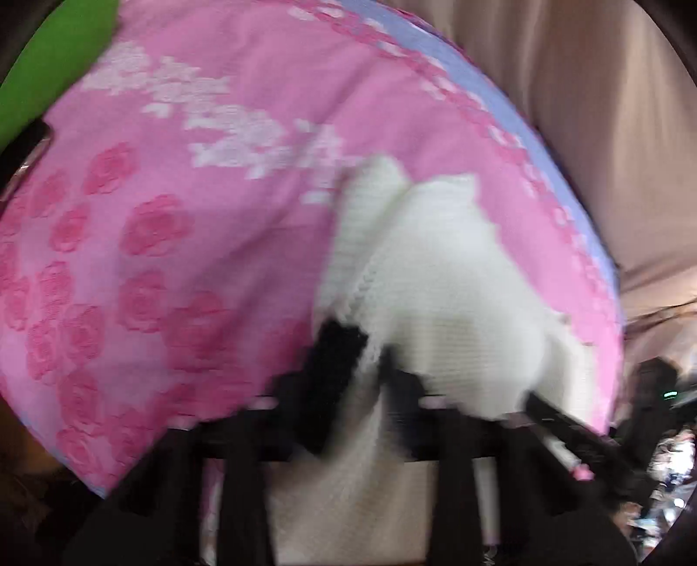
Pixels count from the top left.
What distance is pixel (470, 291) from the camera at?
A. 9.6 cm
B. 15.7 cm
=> B
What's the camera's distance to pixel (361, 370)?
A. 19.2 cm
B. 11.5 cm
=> B
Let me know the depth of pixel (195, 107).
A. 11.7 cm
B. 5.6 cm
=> A
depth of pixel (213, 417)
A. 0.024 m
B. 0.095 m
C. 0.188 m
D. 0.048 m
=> B
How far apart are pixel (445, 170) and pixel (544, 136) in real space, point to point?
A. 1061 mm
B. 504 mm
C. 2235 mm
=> B
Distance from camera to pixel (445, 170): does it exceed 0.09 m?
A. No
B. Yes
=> B
